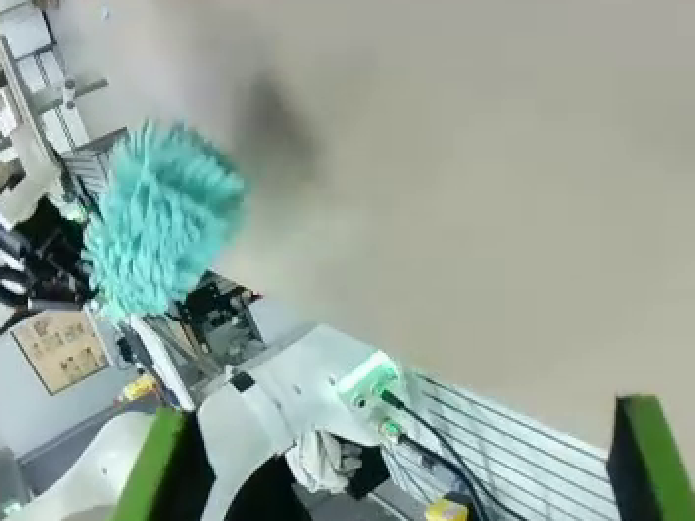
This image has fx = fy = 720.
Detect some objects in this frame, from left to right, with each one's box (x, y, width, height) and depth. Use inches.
1. wooden board: [12, 313, 97, 81], 113.2 in
2. white cloth: [285, 430, 75, 63], 92.2 in

